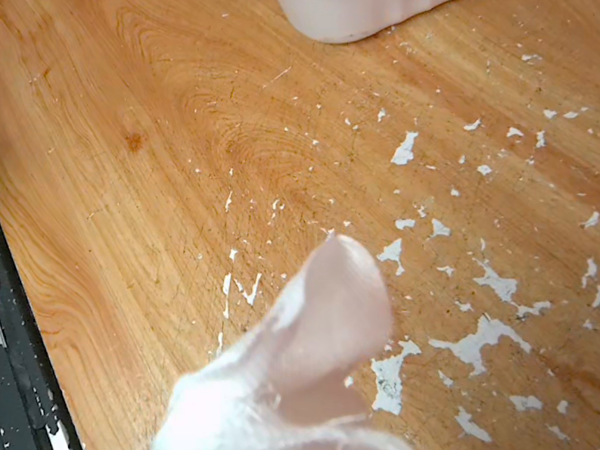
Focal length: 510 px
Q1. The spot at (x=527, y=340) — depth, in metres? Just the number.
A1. 0.241

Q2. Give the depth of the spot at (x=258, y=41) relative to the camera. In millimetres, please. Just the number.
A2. 342

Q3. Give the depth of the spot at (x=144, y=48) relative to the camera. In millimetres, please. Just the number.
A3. 371

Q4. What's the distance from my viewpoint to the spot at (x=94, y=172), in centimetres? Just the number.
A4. 33.6

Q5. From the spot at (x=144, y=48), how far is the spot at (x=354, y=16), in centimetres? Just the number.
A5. 16.8

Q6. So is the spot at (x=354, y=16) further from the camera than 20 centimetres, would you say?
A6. Yes.

